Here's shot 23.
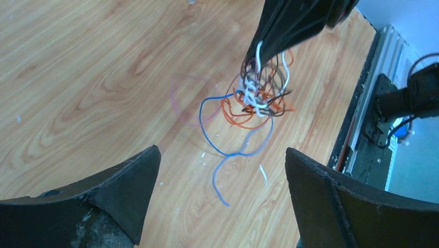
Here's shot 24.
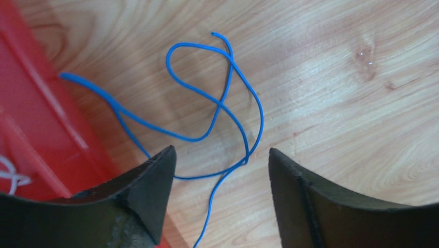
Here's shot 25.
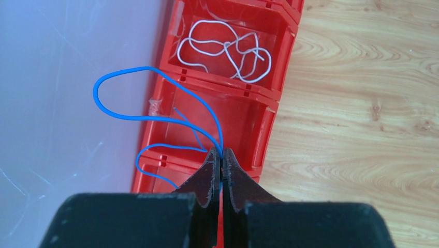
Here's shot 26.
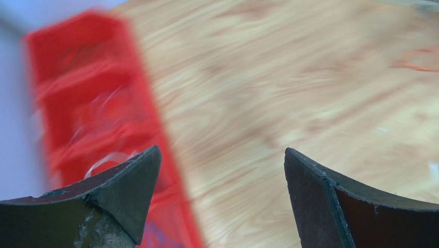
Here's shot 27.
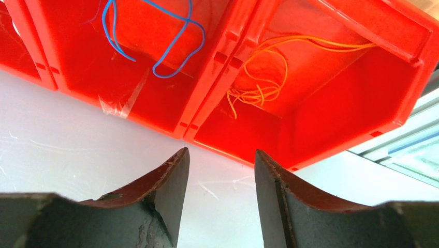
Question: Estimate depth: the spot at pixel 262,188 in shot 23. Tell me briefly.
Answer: About 0.36 m from the camera.

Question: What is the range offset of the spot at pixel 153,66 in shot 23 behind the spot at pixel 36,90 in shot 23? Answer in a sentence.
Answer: The spot at pixel 153,66 in shot 23 is farther by 0.07 m.

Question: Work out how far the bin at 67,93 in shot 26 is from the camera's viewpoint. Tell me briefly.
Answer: 0.39 m, roughly.

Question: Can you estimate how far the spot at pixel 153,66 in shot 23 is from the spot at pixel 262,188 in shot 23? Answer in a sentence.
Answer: I get 0.25 m.

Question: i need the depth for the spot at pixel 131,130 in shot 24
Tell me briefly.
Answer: About 0.15 m from the camera.

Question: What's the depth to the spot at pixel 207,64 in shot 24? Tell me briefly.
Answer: Maybe 0.14 m.

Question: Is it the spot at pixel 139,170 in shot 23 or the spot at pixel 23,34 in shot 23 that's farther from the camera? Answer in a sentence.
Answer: My answer is the spot at pixel 23,34 in shot 23.

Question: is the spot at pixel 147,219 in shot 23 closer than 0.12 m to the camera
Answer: No

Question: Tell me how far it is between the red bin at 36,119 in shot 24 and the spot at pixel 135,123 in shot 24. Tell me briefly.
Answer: ~0.06 m

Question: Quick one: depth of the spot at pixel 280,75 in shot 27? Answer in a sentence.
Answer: The spot at pixel 280,75 in shot 27 sits about 0.23 m away.

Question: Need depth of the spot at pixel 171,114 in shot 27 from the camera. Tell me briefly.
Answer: 0.23 m or so.

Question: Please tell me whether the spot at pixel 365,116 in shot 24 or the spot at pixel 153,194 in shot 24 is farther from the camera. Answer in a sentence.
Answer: The spot at pixel 365,116 in shot 24 is further away.

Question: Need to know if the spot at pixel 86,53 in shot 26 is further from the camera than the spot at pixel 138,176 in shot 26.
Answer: Yes

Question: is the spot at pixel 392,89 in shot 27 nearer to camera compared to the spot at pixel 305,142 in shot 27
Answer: Yes

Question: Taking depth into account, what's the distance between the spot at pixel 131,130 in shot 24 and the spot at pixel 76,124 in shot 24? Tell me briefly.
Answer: Close to 0.04 m.

